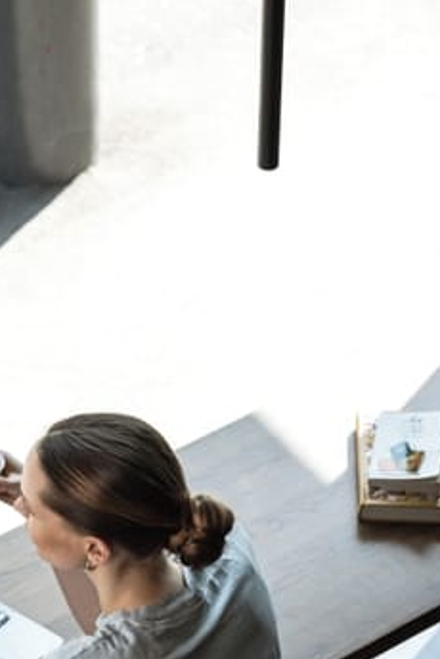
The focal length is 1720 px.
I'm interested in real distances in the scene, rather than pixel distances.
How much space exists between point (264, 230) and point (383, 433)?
1.35 meters

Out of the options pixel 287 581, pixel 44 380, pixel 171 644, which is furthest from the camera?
pixel 44 380

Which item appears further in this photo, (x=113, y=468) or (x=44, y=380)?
(x=44, y=380)

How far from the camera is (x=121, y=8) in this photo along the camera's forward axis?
13.2 feet

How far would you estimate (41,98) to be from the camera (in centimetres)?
401

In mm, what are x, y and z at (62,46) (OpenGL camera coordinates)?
(-369, 660, -4022)

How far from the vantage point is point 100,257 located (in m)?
4.04

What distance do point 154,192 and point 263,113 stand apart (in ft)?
4.81

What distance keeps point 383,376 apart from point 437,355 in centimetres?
12

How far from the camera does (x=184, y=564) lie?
2198mm

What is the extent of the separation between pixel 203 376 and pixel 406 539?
1233 millimetres

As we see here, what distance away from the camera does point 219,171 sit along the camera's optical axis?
13.7 ft

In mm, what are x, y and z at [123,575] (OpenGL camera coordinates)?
(-120, -306, -2130)

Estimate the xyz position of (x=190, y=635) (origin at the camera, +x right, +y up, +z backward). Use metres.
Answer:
(-0.04, -0.38, -2.11)

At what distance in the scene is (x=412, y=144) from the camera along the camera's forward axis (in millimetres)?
4351

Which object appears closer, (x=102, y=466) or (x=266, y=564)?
(x=102, y=466)

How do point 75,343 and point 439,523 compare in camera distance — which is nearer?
point 439,523

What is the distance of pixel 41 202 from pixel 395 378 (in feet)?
4.08

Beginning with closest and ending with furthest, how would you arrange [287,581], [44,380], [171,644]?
[171,644] < [287,581] < [44,380]

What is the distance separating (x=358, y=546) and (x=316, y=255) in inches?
59.6

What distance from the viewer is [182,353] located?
13.1 feet

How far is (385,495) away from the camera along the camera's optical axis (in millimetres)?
2836

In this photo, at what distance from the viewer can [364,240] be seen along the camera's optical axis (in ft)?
14.0
